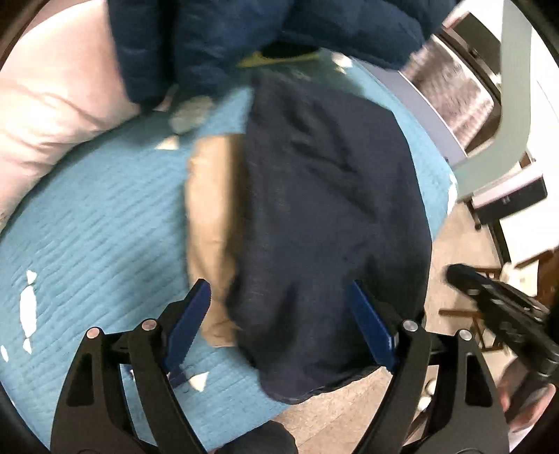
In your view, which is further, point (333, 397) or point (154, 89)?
point (333, 397)

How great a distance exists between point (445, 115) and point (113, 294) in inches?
35.62

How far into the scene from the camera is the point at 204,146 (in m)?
0.207

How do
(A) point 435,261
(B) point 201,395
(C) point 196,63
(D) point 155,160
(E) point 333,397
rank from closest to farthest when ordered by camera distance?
(C) point 196,63, (B) point 201,395, (D) point 155,160, (E) point 333,397, (A) point 435,261

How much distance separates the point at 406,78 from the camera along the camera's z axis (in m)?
0.465

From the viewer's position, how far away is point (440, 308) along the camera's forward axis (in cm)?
103.8

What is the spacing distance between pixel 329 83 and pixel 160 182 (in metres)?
0.457

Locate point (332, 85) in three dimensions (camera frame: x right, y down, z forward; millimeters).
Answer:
(131, -363, 449)

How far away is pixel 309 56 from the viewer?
0.446 meters

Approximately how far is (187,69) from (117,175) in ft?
0.712

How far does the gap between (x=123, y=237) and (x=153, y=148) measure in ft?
0.523

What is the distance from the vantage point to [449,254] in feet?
3.908

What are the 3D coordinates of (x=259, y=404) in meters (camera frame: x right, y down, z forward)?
(-0.031, 0.262, 0.240)

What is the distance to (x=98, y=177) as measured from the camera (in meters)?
0.269

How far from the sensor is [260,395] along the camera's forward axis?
245 millimetres

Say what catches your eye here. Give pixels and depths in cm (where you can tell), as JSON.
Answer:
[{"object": "tan folded garment", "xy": [209, 209], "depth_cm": 18.6}, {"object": "pink pillow", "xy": [52, 104]}, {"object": "teal quilted bed cover", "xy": [94, 223]}, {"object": "dark navy garment", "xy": [328, 223]}, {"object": "blue puffy jacket", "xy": [244, 38]}]

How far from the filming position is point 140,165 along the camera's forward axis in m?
0.295
